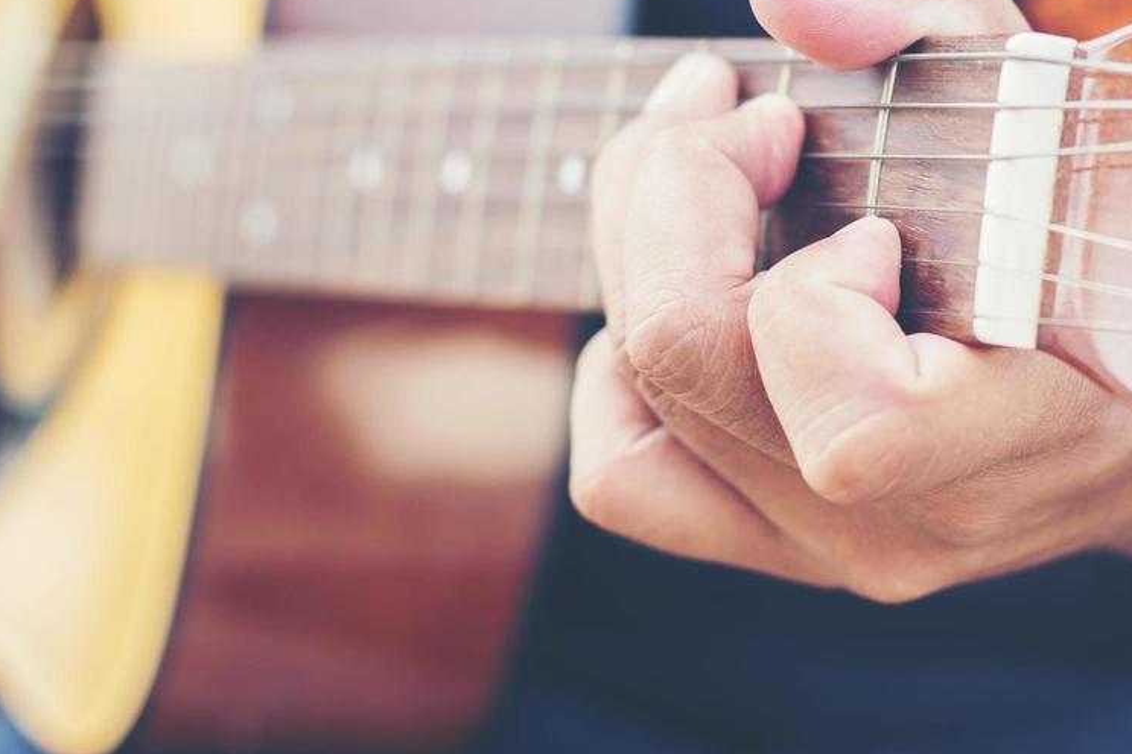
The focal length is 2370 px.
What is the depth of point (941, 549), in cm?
35.8
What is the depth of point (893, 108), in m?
0.341
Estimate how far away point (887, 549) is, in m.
0.360
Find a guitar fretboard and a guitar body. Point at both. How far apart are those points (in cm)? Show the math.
Guitar fretboard: at (481, 160), depth ≈ 43.7 cm
Guitar body: at (151, 383), depth ≈ 55.2 cm
Offset across the image ≈ 10.6 cm
Depth offset = 55.2 - 43.7 = 11.5 cm
Total distance = √(offset across the image² + depth offset²) = √(10.6² + 11.5²) = 15.6 cm
